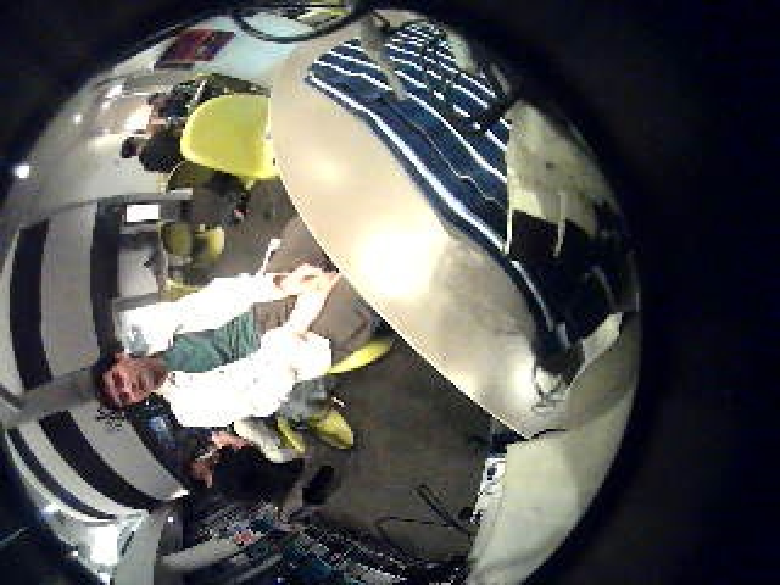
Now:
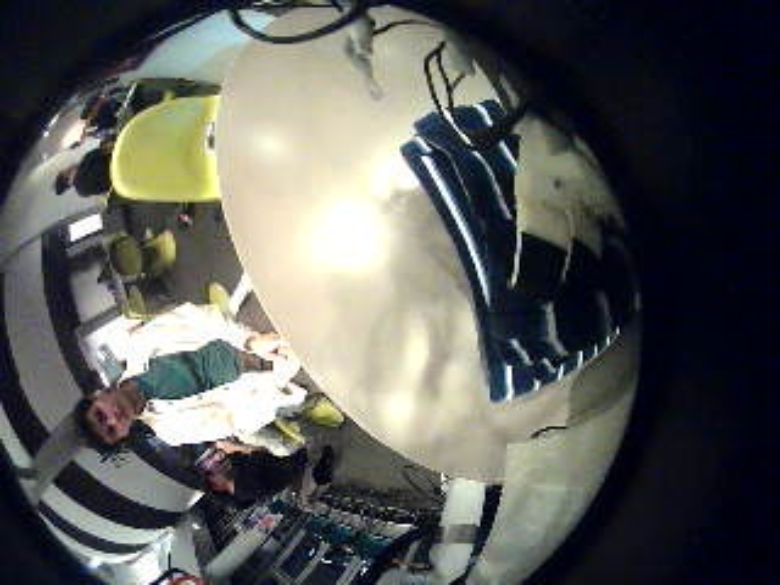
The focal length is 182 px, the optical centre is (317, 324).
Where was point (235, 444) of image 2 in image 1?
[230, 436]
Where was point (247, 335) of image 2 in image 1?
[267, 283]
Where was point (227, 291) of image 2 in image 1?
hidden
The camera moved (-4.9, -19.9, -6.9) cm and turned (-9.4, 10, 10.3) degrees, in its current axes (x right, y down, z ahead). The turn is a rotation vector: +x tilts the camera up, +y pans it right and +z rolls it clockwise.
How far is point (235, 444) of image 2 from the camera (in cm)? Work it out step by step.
In image 1: (230, 436)
Lens distortion: too large to triangulate
Depth by eye ≈ 112.7 cm
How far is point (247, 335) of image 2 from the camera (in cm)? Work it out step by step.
In image 1: (267, 283)
Lens distortion: small
Without the rotation = (267, 283) rotated by (9.4, -10, -10.3) degrees = (217, 260)
Parallax in y = 260 - 335 = -75 px
Pixels from centre = 260 - 324 = -64 px
Depth = (focal length * move down - pixels from centre * move ahead) / parallax = (182 * (-19.9) - (-64) * (-6.9)) / (-75) = (-3621.8 - 441.6) / (-75) = -4063.4 / (-75) = 54.2 cm
